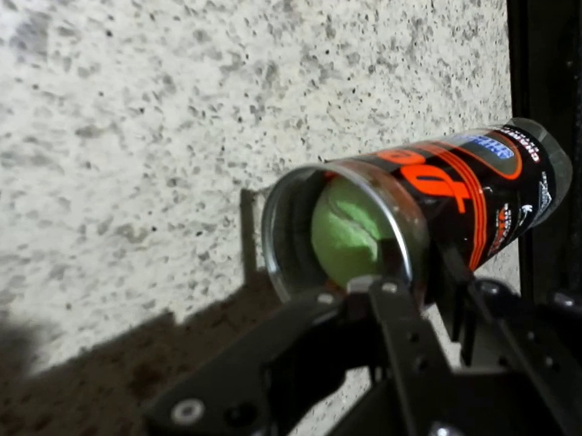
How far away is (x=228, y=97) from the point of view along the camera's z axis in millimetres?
188

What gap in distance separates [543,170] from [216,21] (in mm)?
168

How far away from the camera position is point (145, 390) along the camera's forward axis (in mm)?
191

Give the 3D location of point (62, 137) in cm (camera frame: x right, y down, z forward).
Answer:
(-7.3, -2.6, 15.2)

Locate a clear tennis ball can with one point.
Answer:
(444, 200)

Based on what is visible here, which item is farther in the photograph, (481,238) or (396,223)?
(481,238)

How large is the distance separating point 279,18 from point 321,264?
4.33 inches

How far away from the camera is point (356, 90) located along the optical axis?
0.783 feet

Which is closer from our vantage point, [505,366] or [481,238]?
[505,366]

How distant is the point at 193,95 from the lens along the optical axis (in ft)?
0.583

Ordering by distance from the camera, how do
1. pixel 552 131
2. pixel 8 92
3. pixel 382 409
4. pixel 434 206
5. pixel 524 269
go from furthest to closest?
pixel 524 269 → pixel 552 131 → pixel 434 206 → pixel 8 92 → pixel 382 409

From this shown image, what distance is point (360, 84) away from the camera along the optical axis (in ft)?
0.787

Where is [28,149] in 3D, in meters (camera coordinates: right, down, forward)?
(-0.081, -0.021, 0.147)

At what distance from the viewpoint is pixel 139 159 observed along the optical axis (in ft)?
0.556

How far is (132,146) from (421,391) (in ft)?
0.435

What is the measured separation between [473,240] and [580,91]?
0.255 metres

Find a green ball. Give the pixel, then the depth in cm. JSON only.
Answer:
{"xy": [347, 226], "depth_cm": 17.7}

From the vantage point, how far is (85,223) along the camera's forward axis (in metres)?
0.162

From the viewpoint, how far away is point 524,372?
0.084 metres
